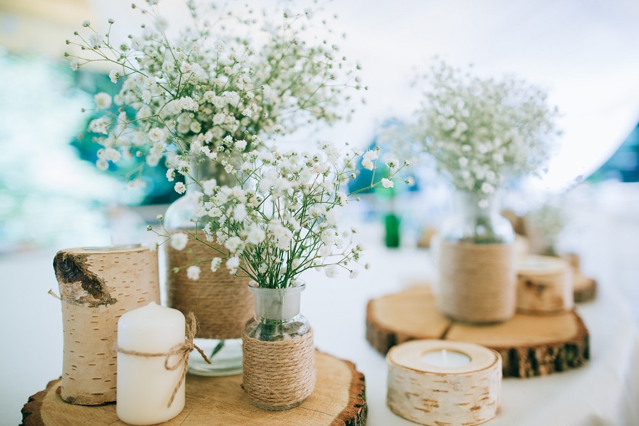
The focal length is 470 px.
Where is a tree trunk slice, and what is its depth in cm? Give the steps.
Pixel: (504, 338)
Edge pixels: (368, 315), (588, 351)
Apparent size = sqrt((588 - 368)**2 + (351 - 315)**2) = 223 px
True size ~ 27.2 cm
Distance from the camera = focal length * true size / apparent size = 470 * 27.2 / 223 = 57.3 cm
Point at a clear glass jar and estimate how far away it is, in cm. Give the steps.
Pixel: (206, 288)
Edge pixels: (192, 165), (223, 374)
Apparent size = sqrt((223 - 192)**2 + (374 - 165)**2) = 211 px
True size ~ 20.3 cm
Distance from the camera = focal length * true size / apparent size = 470 * 20.3 / 211 = 45.2 cm
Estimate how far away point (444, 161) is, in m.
0.598
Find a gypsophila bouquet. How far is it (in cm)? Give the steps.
Pixel: (279, 212)
Edge pixels: (170, 243), (406, 164)
Apparent size = sqrt((406 - 170)**2 + (243 - 164)**2) = 249 px
True size ~ 19.3 cm
Distance from the camera = focal length * true size / apparent size = 470 * 19.3 / 249 = 36.4 cm
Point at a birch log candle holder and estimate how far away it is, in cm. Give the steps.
Pixel: (99, 313)
Edge pixels: (77, 403), (115, 247)
Apparent size = sqrt((115 - 77)**2 + (403 - 247)**2) = 161 px
True size ~ 13.4 cm
Distance from the camera = focal length * true size / apparent size = 470 * 13.4 / 161 = 39.1 cm
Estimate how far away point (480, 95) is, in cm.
55.5
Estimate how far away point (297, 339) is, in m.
0.379
